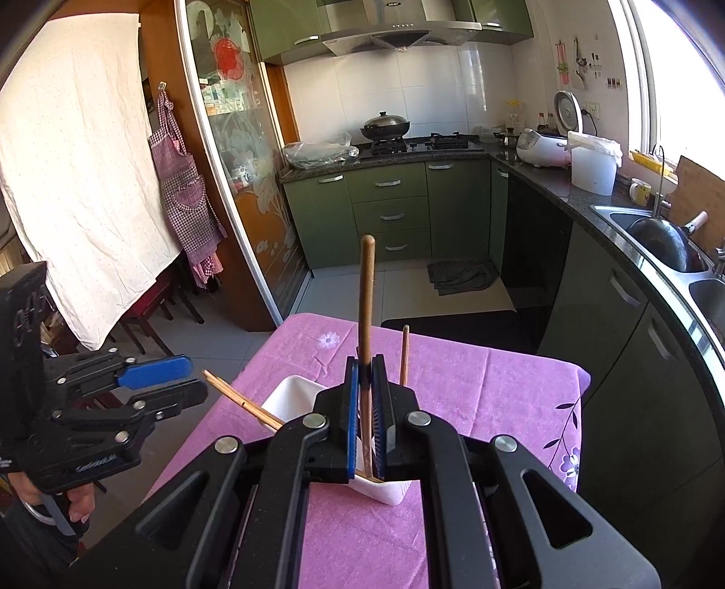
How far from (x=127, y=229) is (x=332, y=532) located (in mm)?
1221

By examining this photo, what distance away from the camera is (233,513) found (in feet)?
0.169

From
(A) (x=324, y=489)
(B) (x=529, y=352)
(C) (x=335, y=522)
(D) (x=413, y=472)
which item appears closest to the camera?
(D) (x=413, y=472)

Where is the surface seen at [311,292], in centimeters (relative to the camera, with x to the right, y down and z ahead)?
(-34.2, -4.3, 194.8)

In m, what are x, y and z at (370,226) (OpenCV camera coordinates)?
(0.066, -0.468, 1.759)

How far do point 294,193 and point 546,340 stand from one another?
1608mm

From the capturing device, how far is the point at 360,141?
1.860 metres

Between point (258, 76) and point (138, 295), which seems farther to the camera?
point (258, 76)

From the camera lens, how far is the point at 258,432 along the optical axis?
39.1 cm

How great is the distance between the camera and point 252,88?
122.9cm

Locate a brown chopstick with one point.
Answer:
[365,290]

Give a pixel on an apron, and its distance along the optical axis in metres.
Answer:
[181, 181], 1.000 metres

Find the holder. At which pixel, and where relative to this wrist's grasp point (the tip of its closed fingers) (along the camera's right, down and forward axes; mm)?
[290,399], offset (-75, 70, 147)

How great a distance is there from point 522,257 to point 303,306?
1.362 m

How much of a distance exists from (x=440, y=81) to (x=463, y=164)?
0.798 metres

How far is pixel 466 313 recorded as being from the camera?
1528mm

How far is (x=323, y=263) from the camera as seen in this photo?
78.84 inches

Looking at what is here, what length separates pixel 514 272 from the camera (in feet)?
4.389

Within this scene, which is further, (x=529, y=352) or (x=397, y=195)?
(x=397, y=195)

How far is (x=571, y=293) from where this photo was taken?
74.9 centimetres

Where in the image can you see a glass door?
[236,150]
